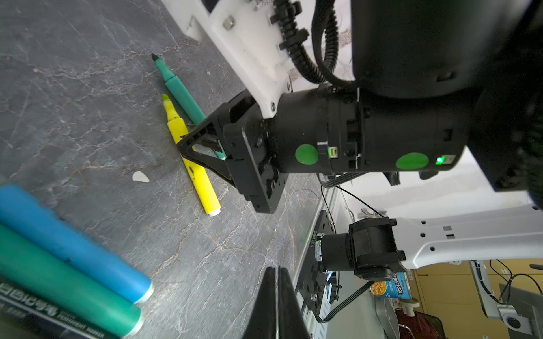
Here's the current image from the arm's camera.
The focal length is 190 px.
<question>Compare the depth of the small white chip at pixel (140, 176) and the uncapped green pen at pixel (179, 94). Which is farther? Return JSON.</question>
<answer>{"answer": "uncapped green pen"}</answer>
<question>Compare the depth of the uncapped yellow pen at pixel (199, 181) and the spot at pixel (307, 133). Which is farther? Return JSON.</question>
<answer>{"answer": "uncapped yellow pen at pixel (199, 181)"}</answer>
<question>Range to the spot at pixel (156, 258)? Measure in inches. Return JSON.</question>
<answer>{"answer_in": 6}</answer>
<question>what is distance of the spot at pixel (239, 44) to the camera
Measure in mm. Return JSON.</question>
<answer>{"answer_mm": 99}</answer>
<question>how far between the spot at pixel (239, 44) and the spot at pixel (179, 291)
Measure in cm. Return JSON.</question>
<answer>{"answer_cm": 18}</answer>
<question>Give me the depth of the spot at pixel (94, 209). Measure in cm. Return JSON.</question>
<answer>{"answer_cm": 13}</answer>
